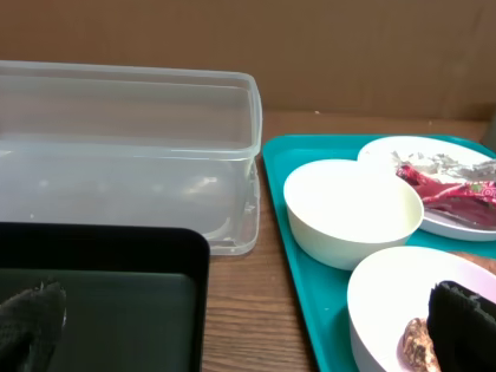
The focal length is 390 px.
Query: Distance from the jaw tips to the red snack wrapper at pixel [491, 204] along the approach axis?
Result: The red snack wrapper at pixel [491, 204]: 21.5 cm.
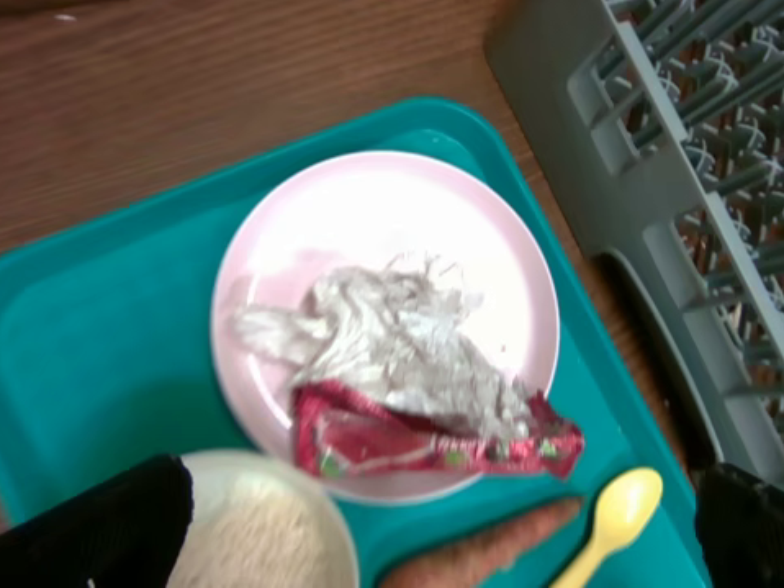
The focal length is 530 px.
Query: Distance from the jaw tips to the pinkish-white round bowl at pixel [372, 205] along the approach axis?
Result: The pinkish-white round bowl at pixel [372, 205]: 22.0 cm.
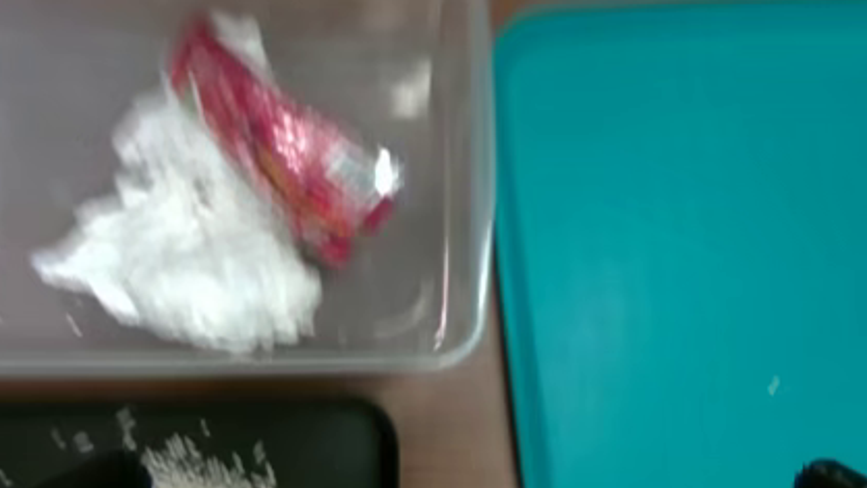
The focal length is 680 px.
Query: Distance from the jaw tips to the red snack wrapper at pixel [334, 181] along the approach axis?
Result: The red snack wrapper at pixel [334, 181]: 25.7 cm.
